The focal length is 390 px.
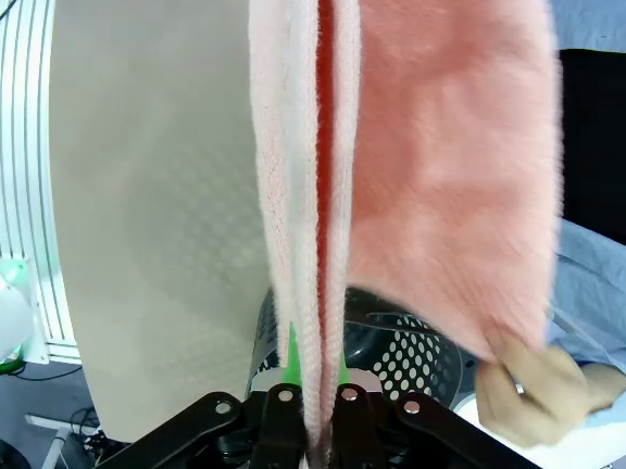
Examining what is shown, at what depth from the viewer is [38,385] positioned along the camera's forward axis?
5.052ft

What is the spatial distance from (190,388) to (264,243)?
0.892 ft

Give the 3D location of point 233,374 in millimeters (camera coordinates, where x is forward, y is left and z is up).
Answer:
(576, 123, -216)

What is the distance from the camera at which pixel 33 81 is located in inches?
20.47

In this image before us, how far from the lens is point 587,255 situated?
13.97 inches

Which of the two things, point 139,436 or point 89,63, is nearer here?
point 89,63

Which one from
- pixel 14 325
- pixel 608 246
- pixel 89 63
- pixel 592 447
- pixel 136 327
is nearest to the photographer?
pixel 608 246

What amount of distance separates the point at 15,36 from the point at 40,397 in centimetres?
183.0

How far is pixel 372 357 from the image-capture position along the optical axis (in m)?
0.584

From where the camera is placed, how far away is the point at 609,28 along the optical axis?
0.288m

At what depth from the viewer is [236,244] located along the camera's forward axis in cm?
51.4

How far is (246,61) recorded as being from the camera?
1.459ft

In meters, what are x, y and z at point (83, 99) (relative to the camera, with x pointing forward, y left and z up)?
(0.422, 0.292, 0.173)

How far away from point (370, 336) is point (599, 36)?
51.6cm

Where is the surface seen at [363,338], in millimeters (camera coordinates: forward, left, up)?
(586, -78, -158)

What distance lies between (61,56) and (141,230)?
10.28 inches

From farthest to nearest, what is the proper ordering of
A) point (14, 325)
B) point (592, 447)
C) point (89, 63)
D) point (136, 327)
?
point (592, 447) > point (14, 325) > point (136, 327) > point (89, 63)

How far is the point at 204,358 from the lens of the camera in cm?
56.1

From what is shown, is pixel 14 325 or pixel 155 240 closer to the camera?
pixel 155 240

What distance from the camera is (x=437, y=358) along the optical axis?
0.442 metres

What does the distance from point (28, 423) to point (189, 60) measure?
2233 millimetres

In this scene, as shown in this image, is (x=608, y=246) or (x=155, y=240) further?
(x=155, y=240)

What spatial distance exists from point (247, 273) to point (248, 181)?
125 millimetres
